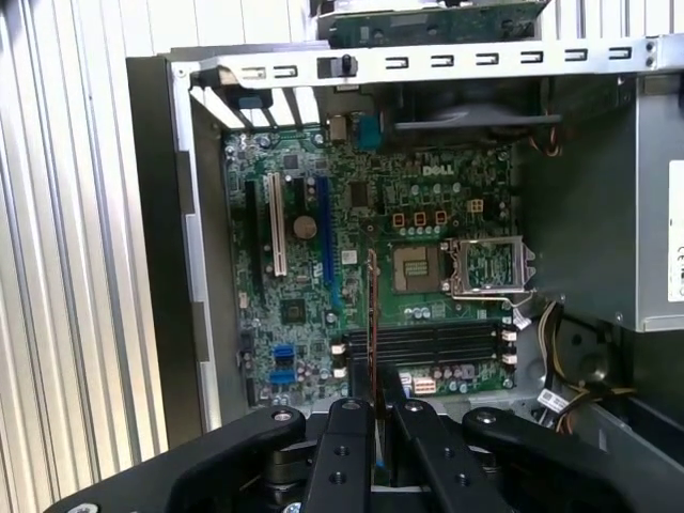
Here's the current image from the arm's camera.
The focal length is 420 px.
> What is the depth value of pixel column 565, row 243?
Close to 11.9 inches.
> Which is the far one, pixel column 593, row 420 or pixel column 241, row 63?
Pixel column 593, row 420 is deeper.
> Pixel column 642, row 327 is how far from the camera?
I'd say 9.3 inches.
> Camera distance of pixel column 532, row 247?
Pixel column 532, row 247 sits about 13.8 inches away.
